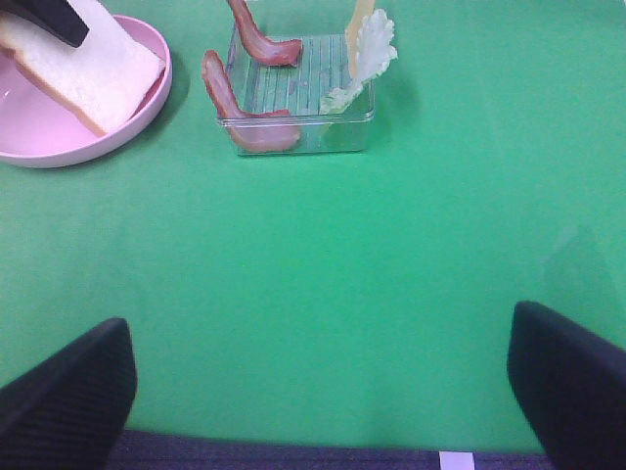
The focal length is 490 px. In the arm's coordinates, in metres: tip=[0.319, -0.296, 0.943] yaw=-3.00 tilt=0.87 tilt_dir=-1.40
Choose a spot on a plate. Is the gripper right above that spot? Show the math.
Plate: pixel (42, 136)
Spot straight below the gripper: (317, 432)
Gap right in the image ~ -0.259 m
Gap up in the image ~ 0.264 m
Image right, in the arm's axes = (cos(yaw), sin(yaw)) = (cos(-3.00), sin(-3.00)) = (-0.990, -0.141)
Image up, in the arm's axes = (-sin(yaw), cos(yaw)) = (0.141, -0.990)
Move = gap right * image right + gap up * image up = -0.259 * (-0.990, -0.141) + 0.264 * (0.141, -0.990) = (0.294, -0.225) m
New position = tip + move = (0.319, -0.296) + (0.294, -0.225) = (0.613, -0.521) m
Distance to move = sqrt(0.294**2 + (-0.225)**2) = 0.370 m
Lined up (within 0.02 m)? 0.370 >= 0.02, so no
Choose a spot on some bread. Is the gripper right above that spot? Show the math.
Bread: pixel (101, 80)
Spot straight below the gripper: (317, 432)
Gap right in the image ~ -0.204 m
Gap up in the image ~ 0.311 m
Image right, in the arm's axes = (cos(yaw), sin(yaw)) = (cos(-3.00), sin(-3.00)) = (-0.990, -0.141)
Image up, in the arm's axes = (-sin(yaw), cos(yaw)) = (0.141, -0.990)
Move = gap right * image right + gap up * image up = -0.204 * (-0.990, -0.141) + 0.311 * (0.141, -0.990) = (0.246, -0.279) m
New position = tip + move = (0.319, -0.296) + (0.246, -0.279) = (0.565, -0.575) m
Distance to move = sqrt(0.246**2 + (-0.279)**2) = 0.372 m
Lined up (within 0.02 m)? 0.372 >= 0.02, so no
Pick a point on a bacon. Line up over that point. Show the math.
Bacon: pixel (270, 53)
Spot straight below the gripper: (317, 432)
Gap right in the image ~ -0.046 m
Gap up in the image ~ 0.362 m
Image right, in the arm's axes = (cos(yaw), sin(yaw)) = (cos(-3.00), sin(-3.00)) = (-0.990, -0.141)
Image up, in the arm's axes = (-sin(yaw), cos(yaw)) = (0.141, -0.990)
Move = gap right * image right + gap up * image up = -0.046 * (-0.990, -0.141) + 0.362 * (0.141, -0.990) = (0.097, -0.352) m
New position = tip + move = (0.319, -0.296) + (0.097, -0.352) = (0.416, -0.648) m
Distance to move = sqrt(0.097**2 + (-0.352)**2) = 0.365 m
Already lined up (within 0.02 m)? 0.365 >= 0.02, so no
